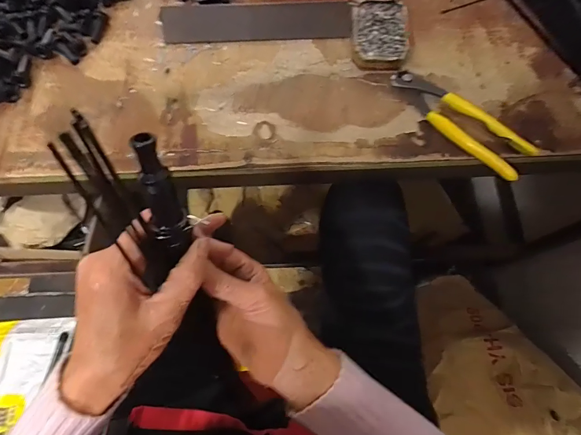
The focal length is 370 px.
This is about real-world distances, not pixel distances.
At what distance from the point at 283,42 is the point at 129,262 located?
330 mm

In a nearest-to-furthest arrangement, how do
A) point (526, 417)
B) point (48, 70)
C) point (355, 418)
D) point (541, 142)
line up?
point (355, 418) → point (541, 142) → point (48, 70) → point (526, 417)

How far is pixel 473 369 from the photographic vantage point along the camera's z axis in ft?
2.31

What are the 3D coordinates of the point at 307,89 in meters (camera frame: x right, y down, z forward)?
(0.019, -0.145, 0.417)

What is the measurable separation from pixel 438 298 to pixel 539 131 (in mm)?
585

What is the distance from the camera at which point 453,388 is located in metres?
0.71

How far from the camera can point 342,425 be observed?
0.981 feet

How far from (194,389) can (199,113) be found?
319mm

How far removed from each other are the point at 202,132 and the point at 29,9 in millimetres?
263

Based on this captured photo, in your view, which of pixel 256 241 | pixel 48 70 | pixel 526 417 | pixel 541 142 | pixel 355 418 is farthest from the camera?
pixel 256 241

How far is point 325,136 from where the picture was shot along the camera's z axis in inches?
15.63

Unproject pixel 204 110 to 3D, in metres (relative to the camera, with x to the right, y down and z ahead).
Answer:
(-0.096, -0.120, 0.408)

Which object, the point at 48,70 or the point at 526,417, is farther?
the point at 526,417

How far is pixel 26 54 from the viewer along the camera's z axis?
420 mm

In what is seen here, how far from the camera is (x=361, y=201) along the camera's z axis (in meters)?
0.42

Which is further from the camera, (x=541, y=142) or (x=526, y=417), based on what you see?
(x=526, y=417)

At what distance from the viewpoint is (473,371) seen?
705mm

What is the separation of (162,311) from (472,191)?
3.258ft

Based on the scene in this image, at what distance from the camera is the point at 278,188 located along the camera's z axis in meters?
1.12

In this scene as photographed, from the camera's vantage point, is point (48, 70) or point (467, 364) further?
point (467, 364)

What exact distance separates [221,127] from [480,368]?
656 mm

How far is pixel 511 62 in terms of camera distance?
0.42 metres

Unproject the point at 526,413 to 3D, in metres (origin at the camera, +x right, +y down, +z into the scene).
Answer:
(0.420, 0.348, 0.651)
